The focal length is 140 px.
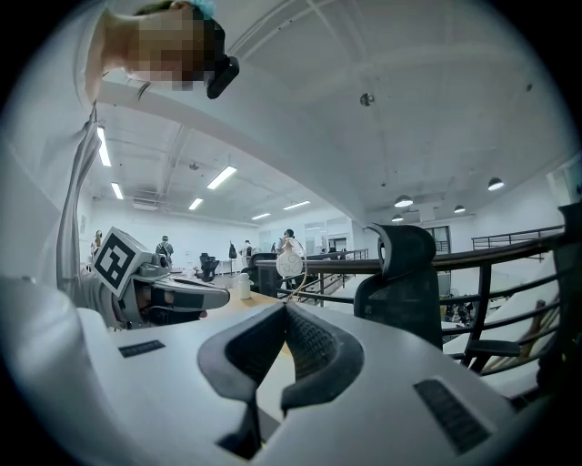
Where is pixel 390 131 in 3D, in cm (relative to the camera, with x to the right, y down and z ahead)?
(192.7, -197.1, 190.5)

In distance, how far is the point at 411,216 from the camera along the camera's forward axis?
4135mm

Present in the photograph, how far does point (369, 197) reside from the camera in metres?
4.320

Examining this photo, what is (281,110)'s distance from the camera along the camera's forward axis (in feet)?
4.871

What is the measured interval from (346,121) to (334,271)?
2596mm

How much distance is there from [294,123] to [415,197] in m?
4.890

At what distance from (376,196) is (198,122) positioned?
5.058 metres

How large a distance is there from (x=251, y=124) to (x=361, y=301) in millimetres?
1631

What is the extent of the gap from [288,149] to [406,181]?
3937 mm

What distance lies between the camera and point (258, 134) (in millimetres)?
1220

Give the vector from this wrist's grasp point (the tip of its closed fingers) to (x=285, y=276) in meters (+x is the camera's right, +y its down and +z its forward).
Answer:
(-0.012, 0.145, 0.521)

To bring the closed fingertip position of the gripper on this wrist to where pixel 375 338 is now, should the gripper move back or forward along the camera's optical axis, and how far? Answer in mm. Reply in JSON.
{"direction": "back", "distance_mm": 57}

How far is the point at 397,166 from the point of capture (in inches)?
108.45

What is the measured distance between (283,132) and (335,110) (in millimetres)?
1136

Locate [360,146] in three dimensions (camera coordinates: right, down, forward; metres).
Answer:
(1.483, -1.855, 2.405)

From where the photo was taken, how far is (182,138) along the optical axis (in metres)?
1.771

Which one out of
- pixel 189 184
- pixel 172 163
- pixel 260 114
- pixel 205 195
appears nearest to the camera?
pixel 260 114

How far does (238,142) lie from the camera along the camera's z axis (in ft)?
3.806

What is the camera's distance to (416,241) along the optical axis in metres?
0.297

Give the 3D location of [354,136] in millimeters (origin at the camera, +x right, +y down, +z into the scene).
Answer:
(1250, -1914, 2192)

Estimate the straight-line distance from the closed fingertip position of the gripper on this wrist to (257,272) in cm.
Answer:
125.2

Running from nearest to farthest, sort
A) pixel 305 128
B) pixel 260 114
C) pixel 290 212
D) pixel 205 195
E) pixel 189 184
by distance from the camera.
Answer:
pixel 260 114 → pixel 305 128 → pixel 189 184 → pixel 205 195 → pixel 290 212

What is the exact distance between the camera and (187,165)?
2531 millimetres

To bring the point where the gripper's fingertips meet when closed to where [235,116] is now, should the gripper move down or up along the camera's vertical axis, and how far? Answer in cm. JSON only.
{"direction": "up", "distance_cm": 114.6}

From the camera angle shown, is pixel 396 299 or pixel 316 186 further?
pixel 316 186

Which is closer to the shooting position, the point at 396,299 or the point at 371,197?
the point at 396,299

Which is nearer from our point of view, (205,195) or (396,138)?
(396,138)
